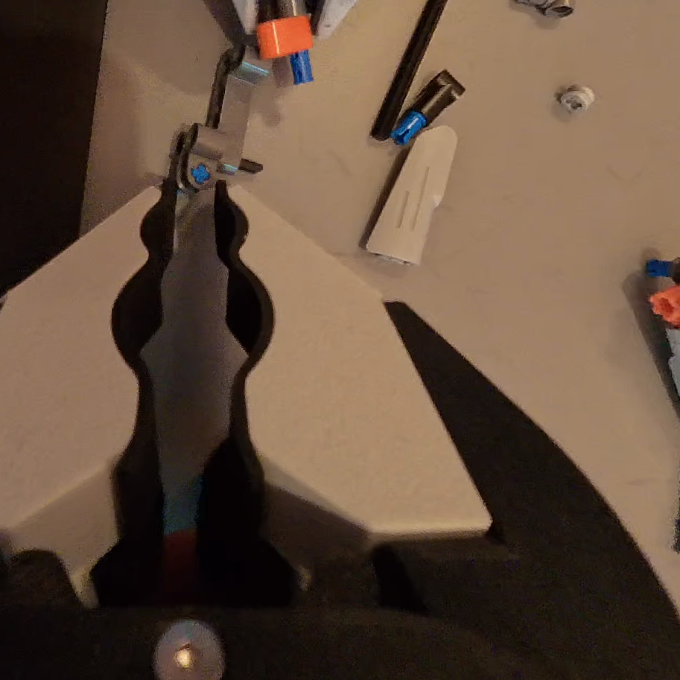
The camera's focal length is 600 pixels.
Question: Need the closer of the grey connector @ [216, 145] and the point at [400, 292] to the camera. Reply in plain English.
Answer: It's the grey connector @ [216, 145].

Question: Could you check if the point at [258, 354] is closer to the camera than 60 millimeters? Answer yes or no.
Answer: no

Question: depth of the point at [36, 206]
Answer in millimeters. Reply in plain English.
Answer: I'd estimate 122 millimeters.

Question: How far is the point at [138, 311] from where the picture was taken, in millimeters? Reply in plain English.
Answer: Maybe 95 millimeters.

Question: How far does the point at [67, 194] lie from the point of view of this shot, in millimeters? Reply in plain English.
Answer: 129 millimeters or so.

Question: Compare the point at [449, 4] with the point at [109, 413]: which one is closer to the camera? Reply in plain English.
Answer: The point at [109, 413], by the look of it.

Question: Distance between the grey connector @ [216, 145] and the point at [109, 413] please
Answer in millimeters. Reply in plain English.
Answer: Straight line: 94 millimeters.

